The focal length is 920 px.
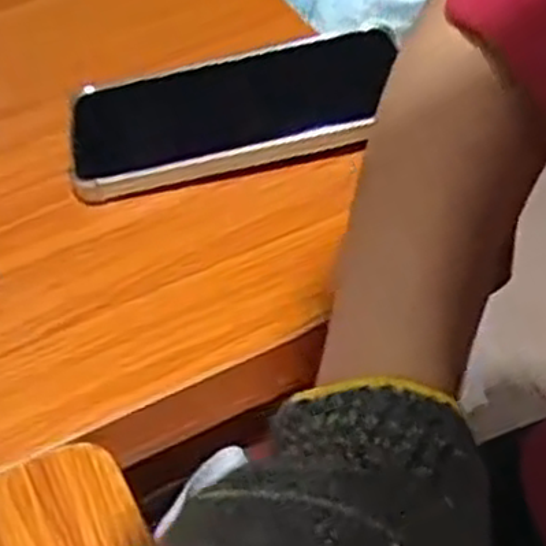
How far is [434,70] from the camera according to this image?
314mm

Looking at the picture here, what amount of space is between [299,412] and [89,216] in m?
0.21

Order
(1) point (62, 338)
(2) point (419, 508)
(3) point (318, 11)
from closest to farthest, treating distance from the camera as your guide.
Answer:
1. (2) point (419, 508)
2. (1) point (62, 338)
3. (3) point (318, 11)

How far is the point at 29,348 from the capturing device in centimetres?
38.4

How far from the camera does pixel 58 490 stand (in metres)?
0.33

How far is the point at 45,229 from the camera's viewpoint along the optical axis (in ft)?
1.43

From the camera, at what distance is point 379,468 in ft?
0.73

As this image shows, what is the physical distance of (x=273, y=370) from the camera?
0.38 m

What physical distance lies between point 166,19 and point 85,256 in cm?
19.8

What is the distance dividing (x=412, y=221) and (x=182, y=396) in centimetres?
12.6

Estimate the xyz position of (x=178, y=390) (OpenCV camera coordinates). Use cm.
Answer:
(-3.7, 4.6, 36.0)

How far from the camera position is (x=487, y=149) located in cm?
30.0

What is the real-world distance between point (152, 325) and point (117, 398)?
1.57 inches

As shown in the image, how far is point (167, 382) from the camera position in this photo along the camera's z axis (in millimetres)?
361

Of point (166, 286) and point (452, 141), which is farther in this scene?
point (166, 286)

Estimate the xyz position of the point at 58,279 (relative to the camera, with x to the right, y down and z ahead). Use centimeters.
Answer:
(-9.5, 0.4, 41.2)

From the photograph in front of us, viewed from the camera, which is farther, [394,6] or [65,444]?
[394,6]

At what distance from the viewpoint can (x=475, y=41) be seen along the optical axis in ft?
1.02

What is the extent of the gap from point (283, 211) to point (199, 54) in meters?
0.15

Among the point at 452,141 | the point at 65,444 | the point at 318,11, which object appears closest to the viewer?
the point at 452,141

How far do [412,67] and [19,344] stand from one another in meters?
0.19

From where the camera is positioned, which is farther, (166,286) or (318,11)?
(318,11)

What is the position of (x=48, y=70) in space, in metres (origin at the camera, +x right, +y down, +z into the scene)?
(-0.126, -0.113, 0.538)
